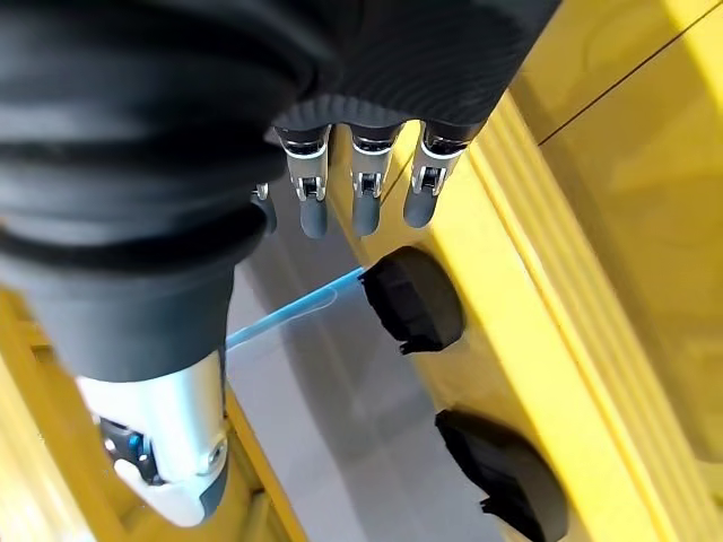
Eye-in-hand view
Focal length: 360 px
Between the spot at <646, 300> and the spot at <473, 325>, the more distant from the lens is the spot at <646, 300>.
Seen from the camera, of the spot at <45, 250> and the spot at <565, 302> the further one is the spot at <565, 302>.
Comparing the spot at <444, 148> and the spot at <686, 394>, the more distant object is the spot at <686, 394>.
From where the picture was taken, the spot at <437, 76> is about 0.075 m away.
